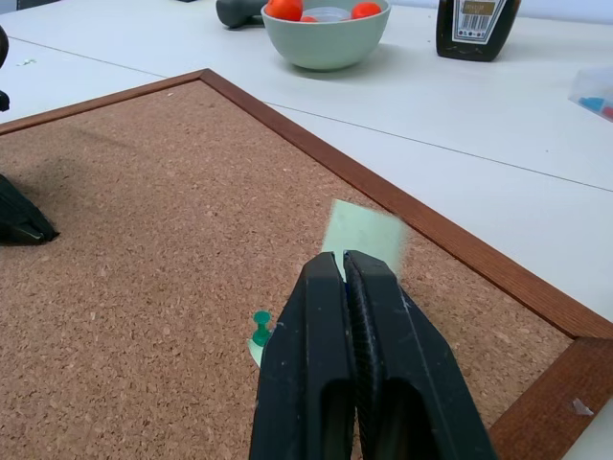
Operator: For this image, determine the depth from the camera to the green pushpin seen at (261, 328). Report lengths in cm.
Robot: about 14.6 centimetres
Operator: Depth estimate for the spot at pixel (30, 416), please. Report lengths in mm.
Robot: about 131 millimetres
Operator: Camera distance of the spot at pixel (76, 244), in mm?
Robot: about 195 millimetres
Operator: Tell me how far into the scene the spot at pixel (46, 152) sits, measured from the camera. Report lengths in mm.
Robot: about 269 millimetres
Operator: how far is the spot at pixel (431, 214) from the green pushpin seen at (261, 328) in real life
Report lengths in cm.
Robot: about 11.2 centimetres
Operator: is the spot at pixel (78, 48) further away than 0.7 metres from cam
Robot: nope
